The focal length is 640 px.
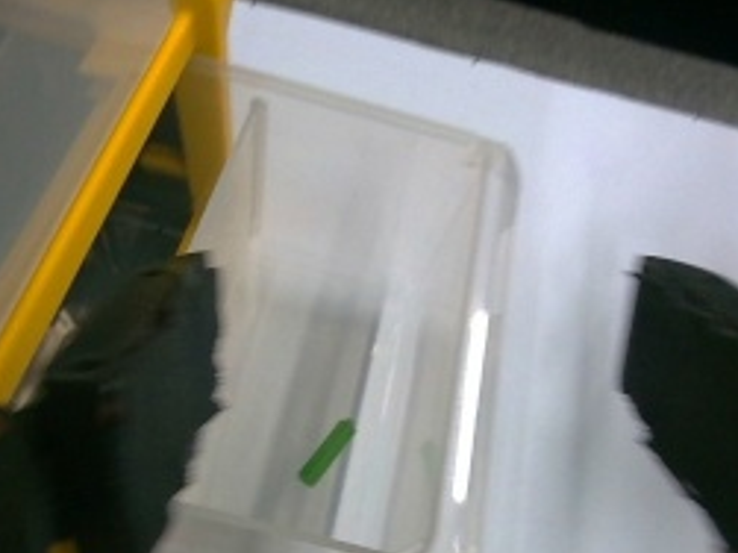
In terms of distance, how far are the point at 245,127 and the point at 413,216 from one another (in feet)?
0.23

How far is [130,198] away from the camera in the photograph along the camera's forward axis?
0.24 meters

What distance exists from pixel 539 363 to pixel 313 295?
0.10m

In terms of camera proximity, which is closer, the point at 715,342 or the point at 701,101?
the point at 715,342

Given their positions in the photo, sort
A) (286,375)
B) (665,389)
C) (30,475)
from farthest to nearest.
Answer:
(286,375)
(665,389)
(30,475)

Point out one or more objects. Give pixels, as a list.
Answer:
- clear drawer (357, 366)

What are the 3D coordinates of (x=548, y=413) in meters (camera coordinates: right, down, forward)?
(0.072, 0.055, 0.258)

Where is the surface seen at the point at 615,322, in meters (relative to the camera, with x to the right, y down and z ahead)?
(0.109, 0.020, 0.283)

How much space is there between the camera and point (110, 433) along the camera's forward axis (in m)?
0.07

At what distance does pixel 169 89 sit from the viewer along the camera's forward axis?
0.542 feet

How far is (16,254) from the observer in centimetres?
12.1

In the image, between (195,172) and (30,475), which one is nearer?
(30,475)

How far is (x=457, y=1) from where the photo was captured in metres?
1.33

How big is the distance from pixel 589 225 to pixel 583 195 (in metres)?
0.02

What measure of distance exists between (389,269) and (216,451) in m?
0.10

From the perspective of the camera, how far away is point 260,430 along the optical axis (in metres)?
0.24

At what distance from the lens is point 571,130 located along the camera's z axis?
0.34 meters

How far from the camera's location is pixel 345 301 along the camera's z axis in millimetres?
267
